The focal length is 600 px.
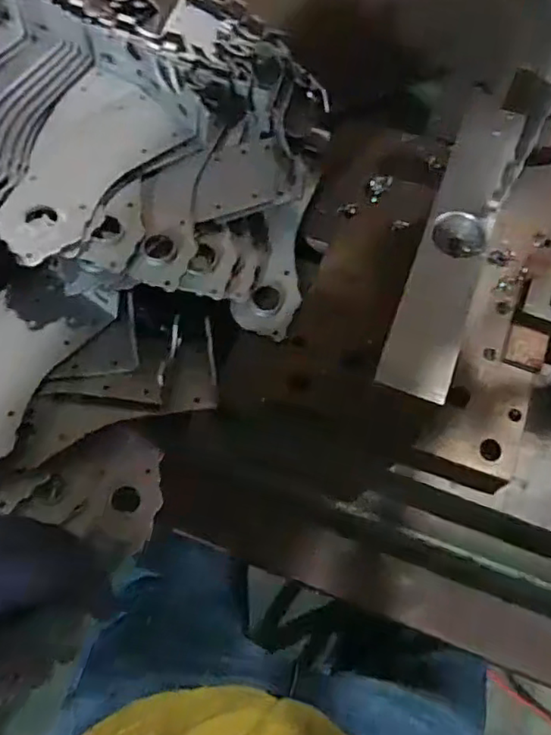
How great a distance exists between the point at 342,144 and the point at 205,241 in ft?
0.541

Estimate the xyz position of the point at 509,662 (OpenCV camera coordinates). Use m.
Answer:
(0.175, 0.219, 0.445)

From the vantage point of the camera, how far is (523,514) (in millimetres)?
413

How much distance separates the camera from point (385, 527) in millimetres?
446

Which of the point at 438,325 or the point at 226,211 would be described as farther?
the point at 226,211

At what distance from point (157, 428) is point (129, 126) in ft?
0.769

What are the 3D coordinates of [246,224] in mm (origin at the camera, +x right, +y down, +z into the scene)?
(-22, -113, 476)

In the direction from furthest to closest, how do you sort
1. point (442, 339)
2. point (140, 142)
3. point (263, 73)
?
1. point (263, 73)
2. point (140, 142)
3. point (442, 339)

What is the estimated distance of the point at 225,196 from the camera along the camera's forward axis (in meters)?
0.469

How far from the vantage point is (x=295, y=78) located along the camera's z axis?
55.3 cm

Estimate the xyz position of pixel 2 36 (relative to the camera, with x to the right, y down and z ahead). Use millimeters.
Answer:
(-213, -259, 476)

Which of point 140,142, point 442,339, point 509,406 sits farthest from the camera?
point 140,142

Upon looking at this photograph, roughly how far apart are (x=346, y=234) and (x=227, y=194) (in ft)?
0.323

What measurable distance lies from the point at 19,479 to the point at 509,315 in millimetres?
376

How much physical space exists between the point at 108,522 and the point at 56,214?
23.4 centimetres

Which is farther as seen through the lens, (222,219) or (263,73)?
(263,73)

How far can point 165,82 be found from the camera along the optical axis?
18.33 inches

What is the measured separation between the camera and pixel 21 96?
45.4 centimetres

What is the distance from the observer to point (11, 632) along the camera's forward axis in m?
0.363

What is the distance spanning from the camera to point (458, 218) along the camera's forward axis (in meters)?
0.362

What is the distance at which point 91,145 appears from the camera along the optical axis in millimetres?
448

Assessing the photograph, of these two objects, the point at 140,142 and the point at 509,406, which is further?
the point at 140,142

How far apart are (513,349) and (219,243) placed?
23.3cm
